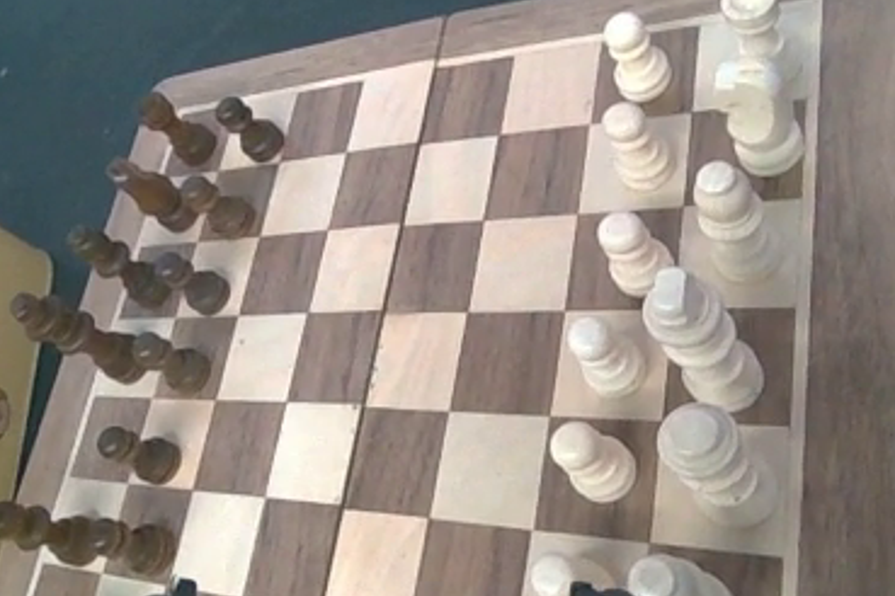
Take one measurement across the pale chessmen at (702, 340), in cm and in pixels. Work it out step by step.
Real size ~ 1.5 cm
Edges: (673, 360), (731, 321)
Apparent size = sqrt((731 - 673)**2 + (360 - 321)**2) = 70 px
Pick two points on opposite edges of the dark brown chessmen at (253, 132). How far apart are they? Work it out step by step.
Real size ~ 2.7 cm
Edges: (221, 100), (275, 153)
Apparent size = sqrt((275 - 221)**2 + (153 - 100)**2) = 76 px
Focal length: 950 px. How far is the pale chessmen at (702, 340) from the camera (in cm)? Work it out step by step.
Distance = focal length * real size / apparent size = 950 * 1.5 / 70 = 20.4 cm
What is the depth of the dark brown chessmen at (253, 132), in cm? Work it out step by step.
Distance = focal length * real size / apparent size = 950 * 2.7 / 76 = 33.8 cm
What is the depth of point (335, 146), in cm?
33.5
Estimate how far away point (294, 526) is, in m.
0.279
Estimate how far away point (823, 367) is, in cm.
22.2
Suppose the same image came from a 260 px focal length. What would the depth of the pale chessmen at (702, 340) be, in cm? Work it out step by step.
Distance = focal length * real size / apparent size = 260 * 1.5 / 70 = 5.6 cm
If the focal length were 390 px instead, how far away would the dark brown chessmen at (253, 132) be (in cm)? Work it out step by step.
Distance = focal length * real size / apparent size = 390 * 2.7 / 76 = 13.9 cm
